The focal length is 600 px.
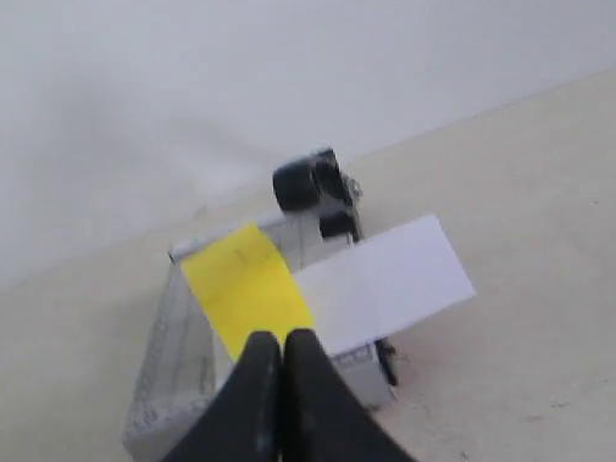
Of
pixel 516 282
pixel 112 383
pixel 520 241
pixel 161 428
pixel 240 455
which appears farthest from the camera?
pixel 112 383

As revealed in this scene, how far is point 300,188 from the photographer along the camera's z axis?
0.245 metres

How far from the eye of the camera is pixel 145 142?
683mm

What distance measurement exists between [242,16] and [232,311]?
0.351m

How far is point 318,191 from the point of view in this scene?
0.248 m

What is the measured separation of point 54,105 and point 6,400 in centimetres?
31.4

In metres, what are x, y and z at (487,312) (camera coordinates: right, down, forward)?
(0.121, 0.055, 0.417)

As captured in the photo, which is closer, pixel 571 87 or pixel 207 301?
pixel 207 301

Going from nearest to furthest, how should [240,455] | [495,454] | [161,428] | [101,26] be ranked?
[240,455]
[495,454]
[161,428]
[101,26]

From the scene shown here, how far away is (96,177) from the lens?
0.708 metres

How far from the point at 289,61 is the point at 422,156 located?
173 mm

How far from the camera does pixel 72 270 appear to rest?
0.754m

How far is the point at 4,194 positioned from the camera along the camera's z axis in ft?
2.363

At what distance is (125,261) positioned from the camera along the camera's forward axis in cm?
71.4

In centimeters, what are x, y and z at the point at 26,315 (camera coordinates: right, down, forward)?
(-33.0, 9.9, 70.1)

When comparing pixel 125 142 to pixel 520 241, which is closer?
pixel 520 241

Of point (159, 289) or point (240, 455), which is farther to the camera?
point (159, 289)

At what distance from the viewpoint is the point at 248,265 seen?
38.9 cm

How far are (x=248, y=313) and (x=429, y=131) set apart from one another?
1.217ft

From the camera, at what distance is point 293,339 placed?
0.112 metres

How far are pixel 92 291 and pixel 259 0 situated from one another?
370 millimetres

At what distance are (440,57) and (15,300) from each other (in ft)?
1.921

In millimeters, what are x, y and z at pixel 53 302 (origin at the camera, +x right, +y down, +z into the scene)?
(-299, 84, 700)
